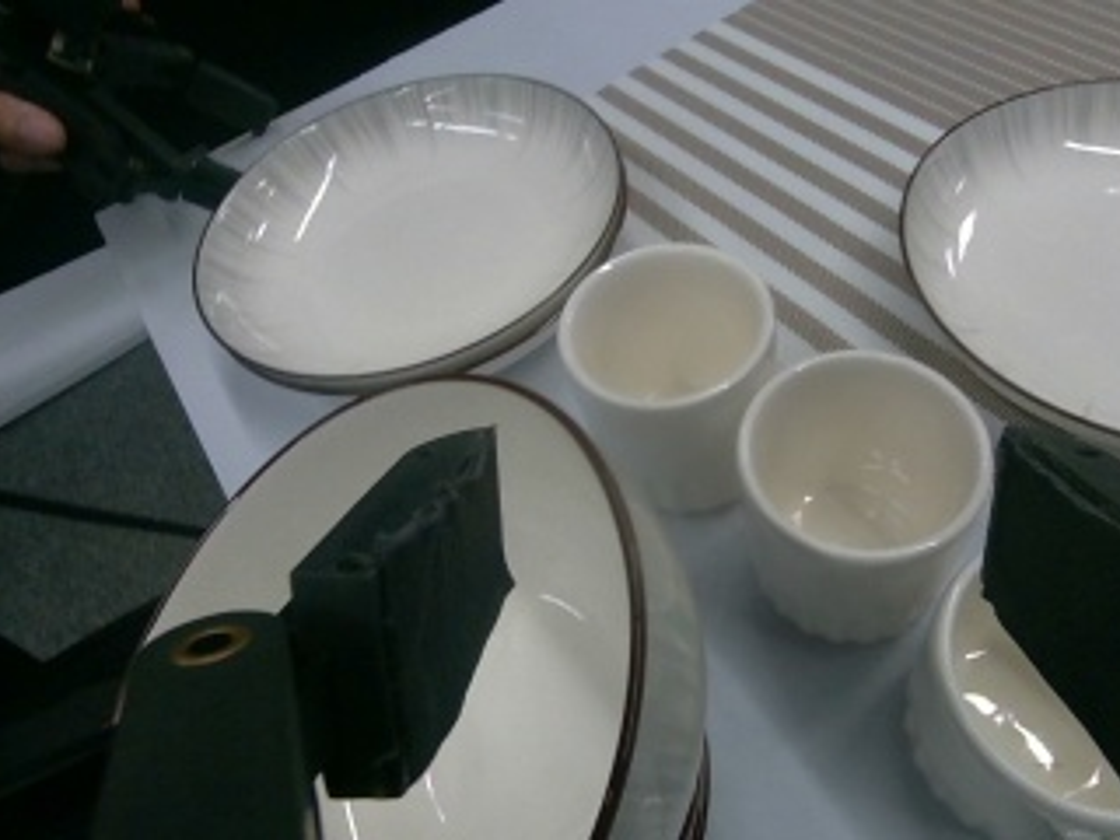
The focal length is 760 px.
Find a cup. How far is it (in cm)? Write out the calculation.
Position in the image: (666, 313)
Endpoints: (666, 246), (666, 509)
Span in the image = 509 − 246 = 263 px
Real span ≈ 8.6 cm
Depth = focal length × real span ÷ span in the image = 760 × 8.6 ÷ 263 = 24.9 cm
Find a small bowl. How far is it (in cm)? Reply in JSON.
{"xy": [1006, 757], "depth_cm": 15.1}
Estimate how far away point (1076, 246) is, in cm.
30.1
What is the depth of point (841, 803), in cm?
21.0
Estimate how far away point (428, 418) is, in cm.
16.6
